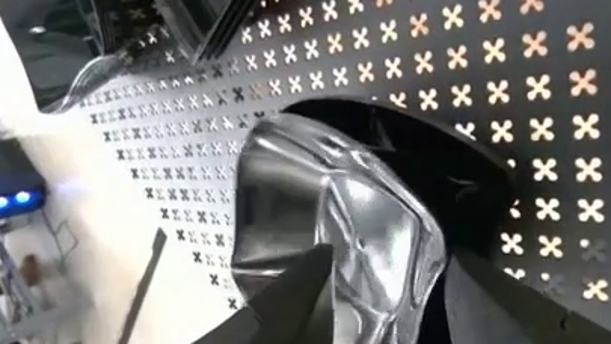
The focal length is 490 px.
(1) Could you check if the point at <237, 331> is closer to the camera than 0.1 metres?
(A) Yes (B) No
Solution: (A)
(2) Find the depth of the point at <101, 183>.
(A) 2.51 metres (B) 1.20 metres (C) 0.58 metres
Solution: (A)
(3) Of the point at <491, 41> and the point at <50, 98>, which one is farther from the camera?
(A) the point at <50, 98> (B) the point at <491, 41>
Solution: (A)
(4) When you look at this picture and think about how far things are from the camera, which would you say is nearer, the point at <32, 293> or the point at <524, 171>?
(A) the point at <524, 171> (B) the point at <32, 293>
Solution: (A)
(5) Tell me how far into the scene the point at <592, 237> sits, measured from the camera.
(A) 0.12 metres (B) 0.06 metres
Solution: (A)
